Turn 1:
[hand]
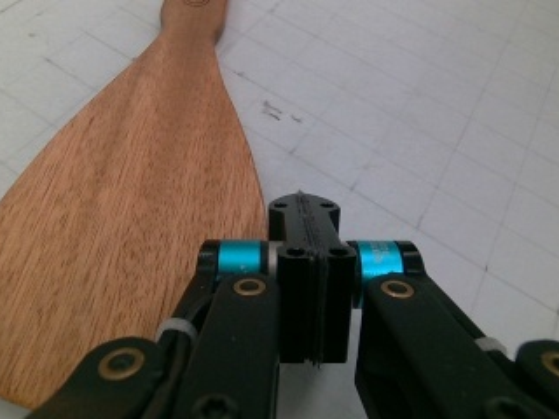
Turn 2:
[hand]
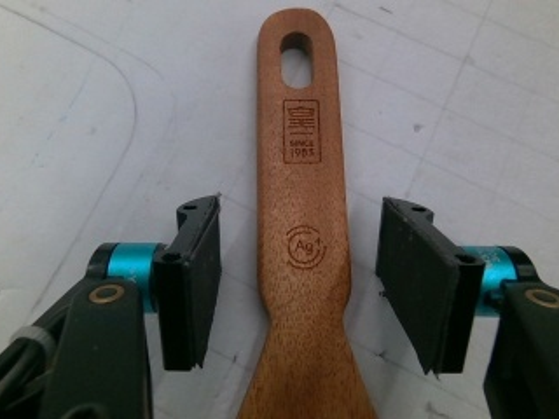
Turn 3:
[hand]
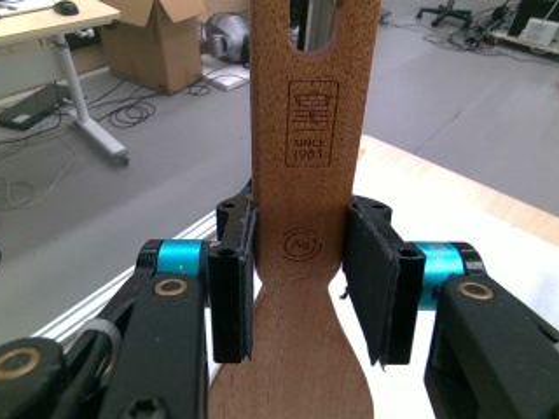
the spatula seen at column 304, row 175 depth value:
9 centimetres.
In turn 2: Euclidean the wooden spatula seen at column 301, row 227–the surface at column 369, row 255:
2 centimetres.
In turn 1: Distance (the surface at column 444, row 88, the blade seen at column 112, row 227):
14 centimetres.
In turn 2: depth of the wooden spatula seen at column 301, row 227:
10 centimetres.
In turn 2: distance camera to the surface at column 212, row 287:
8 centimetres.
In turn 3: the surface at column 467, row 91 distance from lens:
252 centimetres.
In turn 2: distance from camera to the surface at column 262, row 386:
9 centimetres.
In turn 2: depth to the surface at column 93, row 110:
12 centimetres.
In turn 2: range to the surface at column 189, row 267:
7 centimetres.
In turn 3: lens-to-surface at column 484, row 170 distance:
187 centimetres.
